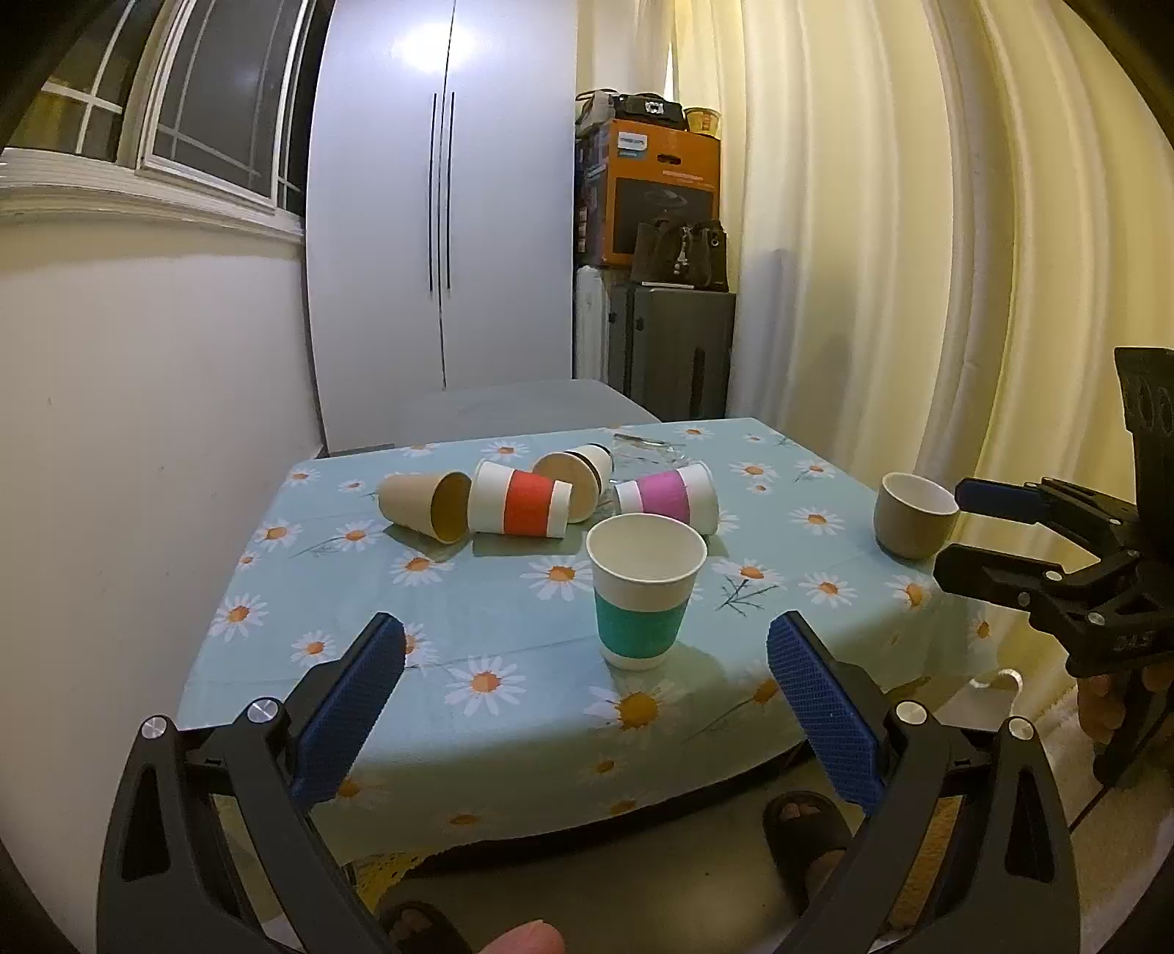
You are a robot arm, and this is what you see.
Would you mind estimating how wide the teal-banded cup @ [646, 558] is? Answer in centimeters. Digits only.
6.0

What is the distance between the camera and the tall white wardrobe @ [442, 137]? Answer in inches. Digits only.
46.7

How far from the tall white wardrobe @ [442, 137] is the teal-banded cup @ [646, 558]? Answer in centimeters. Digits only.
167.4

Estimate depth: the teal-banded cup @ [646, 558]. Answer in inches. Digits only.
11.9

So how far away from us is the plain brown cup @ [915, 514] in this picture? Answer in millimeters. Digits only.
372

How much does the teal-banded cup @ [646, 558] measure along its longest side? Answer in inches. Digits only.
4.0

